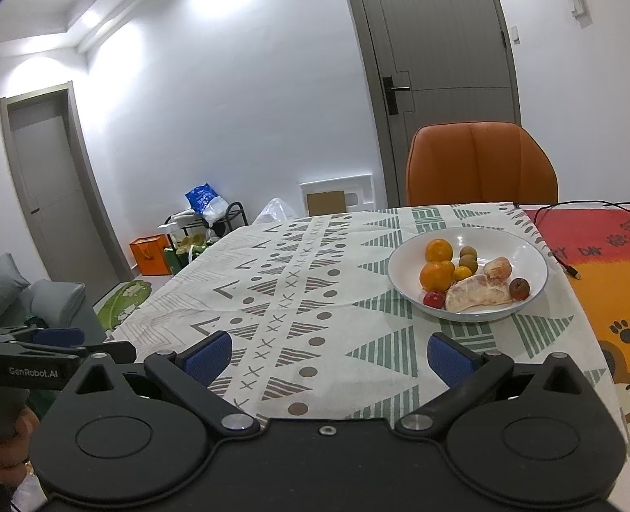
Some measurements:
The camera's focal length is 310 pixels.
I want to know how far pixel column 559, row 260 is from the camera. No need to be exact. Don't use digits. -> thirty-four centimetres
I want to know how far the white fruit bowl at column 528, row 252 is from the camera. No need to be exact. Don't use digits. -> thirty-three centimetres
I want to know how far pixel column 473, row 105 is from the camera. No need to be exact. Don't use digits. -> one hundred forty-two centimetres
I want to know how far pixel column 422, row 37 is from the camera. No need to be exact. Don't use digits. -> one hundred thirty-two centimetres
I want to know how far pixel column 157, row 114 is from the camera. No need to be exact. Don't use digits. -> one hundred ninety-five centimetres
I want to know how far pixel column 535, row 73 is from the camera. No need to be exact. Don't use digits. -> one hundred one centimetres
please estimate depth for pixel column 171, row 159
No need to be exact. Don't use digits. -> two hundred ten centimetres
